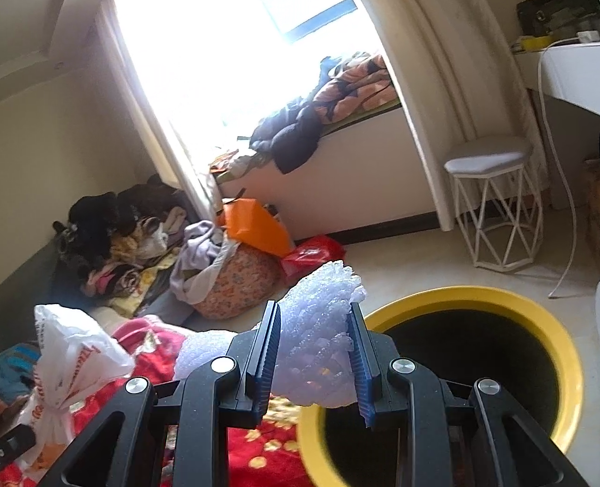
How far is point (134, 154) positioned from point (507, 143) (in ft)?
8.873

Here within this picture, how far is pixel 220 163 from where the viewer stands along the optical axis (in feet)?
6.150

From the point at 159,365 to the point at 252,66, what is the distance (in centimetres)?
221.5

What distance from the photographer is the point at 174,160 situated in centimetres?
168.5

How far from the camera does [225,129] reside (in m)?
2.128

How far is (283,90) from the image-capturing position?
1.953 metres

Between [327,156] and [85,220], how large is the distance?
1531mm

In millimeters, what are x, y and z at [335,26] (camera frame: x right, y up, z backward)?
(221, 1466, -1522)

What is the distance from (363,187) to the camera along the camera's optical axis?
141.1cm

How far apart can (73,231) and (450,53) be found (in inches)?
86.32

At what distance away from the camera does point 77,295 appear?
1596 millimetres

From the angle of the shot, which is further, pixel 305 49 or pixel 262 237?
pixel 305 49

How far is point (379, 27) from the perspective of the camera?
0.760m

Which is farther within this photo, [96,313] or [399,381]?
[96,313]

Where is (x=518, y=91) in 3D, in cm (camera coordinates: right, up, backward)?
(81.3, 57.3, -73.1)

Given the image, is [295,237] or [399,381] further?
[295,237]

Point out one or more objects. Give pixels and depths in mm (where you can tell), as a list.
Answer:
- laundry basket [235,279]: 1476 mm
- white stool [490,157]: 719 mm
- red bag [310,251]: 1542 mm
- orange bag [259,223]: 1542 mm
- yellow-rimmed black trash bin [563,354]

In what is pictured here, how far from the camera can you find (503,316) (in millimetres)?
237
